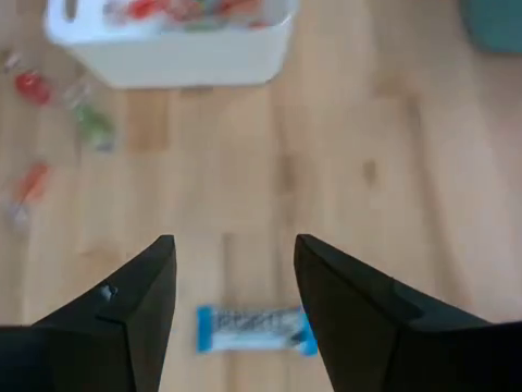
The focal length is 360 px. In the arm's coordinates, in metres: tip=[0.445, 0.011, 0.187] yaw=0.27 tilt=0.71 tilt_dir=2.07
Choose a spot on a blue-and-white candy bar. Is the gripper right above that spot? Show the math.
Blue-and-white candy bar: at (258, 329)
Going straight down, the gripper lands at: (269, 290)
Error right in the image ~ -0.009 m
Error up in the image ~ -0.029 m
Image right, in the arm's axes = (cos(yaw), sin(yaw)) = (cos(0.27), sin(0.27)) = (0.964, 0.267)
Image up, in the arm's axes = (-sin(yaw), cos(yaw)) = (-0.267, 0.964)
Move = error right * image right + error up * image up = -0.009 * (0.964, 0.267) + (-0.029) * (-0.267, 0.964) = (-0.001, -0.030) m
Goal = tip + move = (0.445, 0.011) + (-0.001, -0.030) = (0.444, -0.019) m
Distance to move = sqrt((-0.001)**2 + (-0.030)**2) = 0.030 m
Lined up (within 0.02 m)? 0.030 >= 0.02, so no
